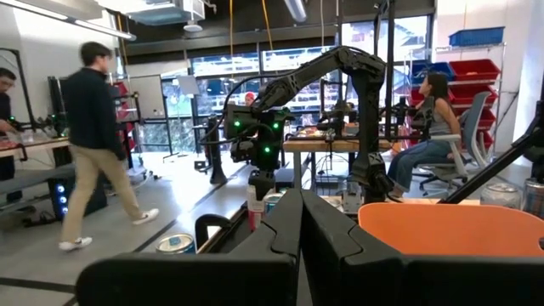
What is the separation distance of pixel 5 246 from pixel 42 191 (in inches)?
42.05

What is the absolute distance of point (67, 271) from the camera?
6.794ft

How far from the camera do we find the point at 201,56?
16.092 feet

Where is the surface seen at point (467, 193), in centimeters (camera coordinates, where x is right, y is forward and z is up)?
(46.3, 65.4, -9.0)

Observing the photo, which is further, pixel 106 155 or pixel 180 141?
pixel 180 141

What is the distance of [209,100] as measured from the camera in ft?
16.438

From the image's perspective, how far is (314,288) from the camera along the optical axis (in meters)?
0.081

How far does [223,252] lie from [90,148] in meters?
2.081

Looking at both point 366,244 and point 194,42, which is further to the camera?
point 194,42

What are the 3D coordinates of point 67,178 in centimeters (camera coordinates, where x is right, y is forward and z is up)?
(-223.9, 294.4, -25.0)

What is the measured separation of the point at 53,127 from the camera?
11.106 feet

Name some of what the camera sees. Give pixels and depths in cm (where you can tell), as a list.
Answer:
- person (93, 144): 216.8 cm
- orange bin (450, 228): 49.7 cm
- red can (255, 212)

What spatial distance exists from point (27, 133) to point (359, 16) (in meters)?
4.703

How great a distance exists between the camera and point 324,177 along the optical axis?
3.366 metres

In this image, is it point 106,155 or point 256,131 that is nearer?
point 256,131

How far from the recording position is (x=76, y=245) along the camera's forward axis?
7.833ft

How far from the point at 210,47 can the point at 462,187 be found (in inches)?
191.26

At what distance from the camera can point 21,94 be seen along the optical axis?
3.458 m
